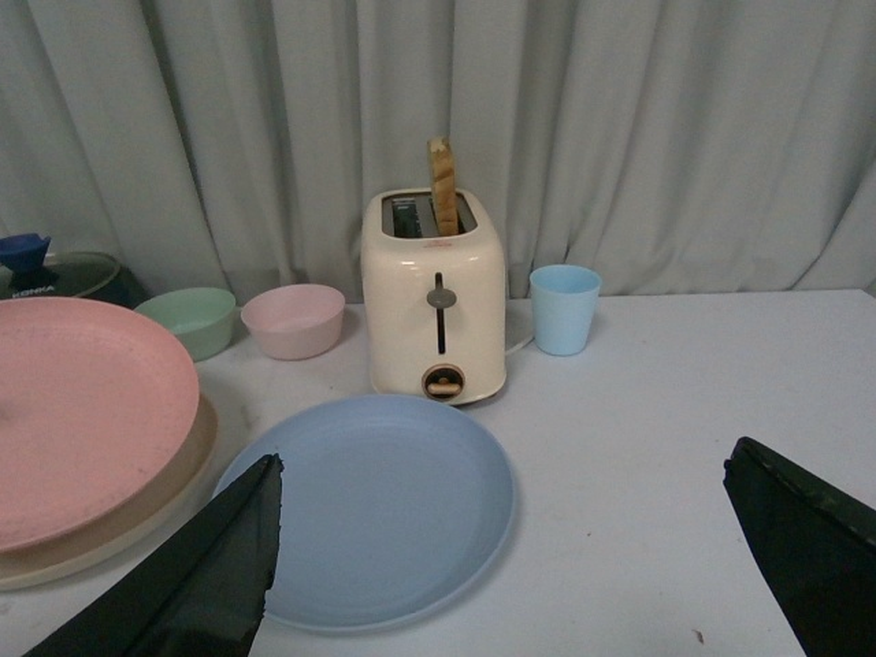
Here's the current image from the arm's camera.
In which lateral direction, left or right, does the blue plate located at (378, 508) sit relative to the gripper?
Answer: With respect to the fingers, the blue plate is located on the left.
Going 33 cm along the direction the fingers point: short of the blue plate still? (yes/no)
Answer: No.
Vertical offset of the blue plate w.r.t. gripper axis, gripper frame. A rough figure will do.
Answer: From the hand camera's perspective, the blue plate is offset from the gripper centerline by 26 cm down.
